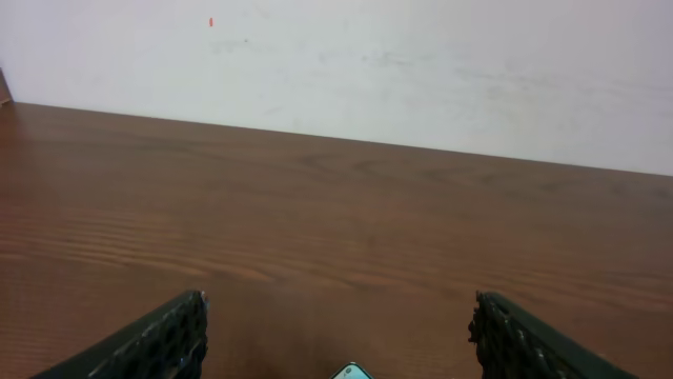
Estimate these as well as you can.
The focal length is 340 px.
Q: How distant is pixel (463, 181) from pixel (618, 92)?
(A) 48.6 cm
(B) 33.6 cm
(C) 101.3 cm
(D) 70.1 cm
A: B
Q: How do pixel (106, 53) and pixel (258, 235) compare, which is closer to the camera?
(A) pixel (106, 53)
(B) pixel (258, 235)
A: B
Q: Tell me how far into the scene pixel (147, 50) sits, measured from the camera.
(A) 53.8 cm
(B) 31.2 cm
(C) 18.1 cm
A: A
